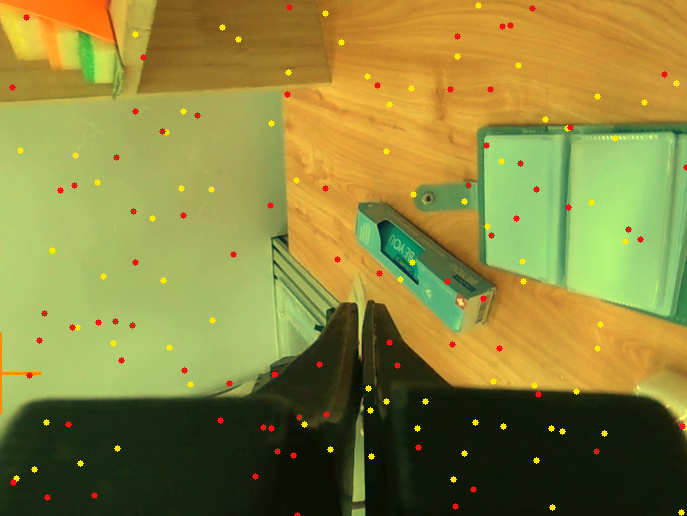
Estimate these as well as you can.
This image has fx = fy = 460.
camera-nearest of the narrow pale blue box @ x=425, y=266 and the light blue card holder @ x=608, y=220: light blue card holder
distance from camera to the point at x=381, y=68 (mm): 424
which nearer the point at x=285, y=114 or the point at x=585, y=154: point at x=585, y=154
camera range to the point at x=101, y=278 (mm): 672
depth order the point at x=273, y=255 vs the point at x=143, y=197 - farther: point at x=273, y=255
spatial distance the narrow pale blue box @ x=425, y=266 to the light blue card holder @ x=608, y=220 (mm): 152
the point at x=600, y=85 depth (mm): 251
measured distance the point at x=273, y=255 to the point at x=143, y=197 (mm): 233
